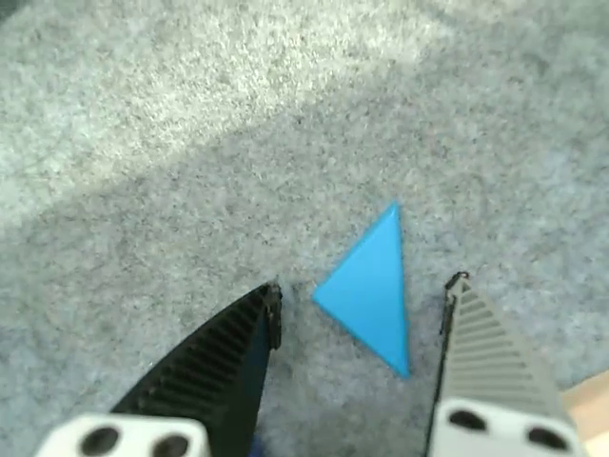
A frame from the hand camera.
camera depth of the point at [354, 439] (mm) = 129
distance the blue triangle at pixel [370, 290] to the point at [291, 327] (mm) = 28
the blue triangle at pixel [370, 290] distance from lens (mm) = 113
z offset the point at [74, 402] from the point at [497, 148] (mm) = 24
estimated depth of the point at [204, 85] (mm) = 123
